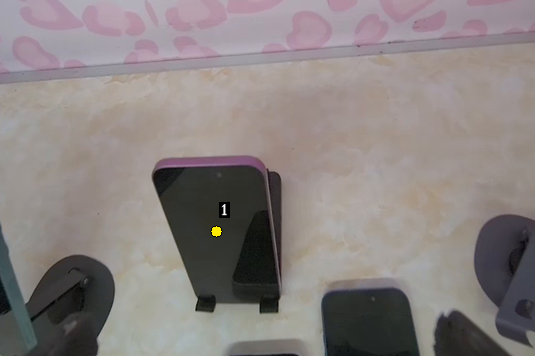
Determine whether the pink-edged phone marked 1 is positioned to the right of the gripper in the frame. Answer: no
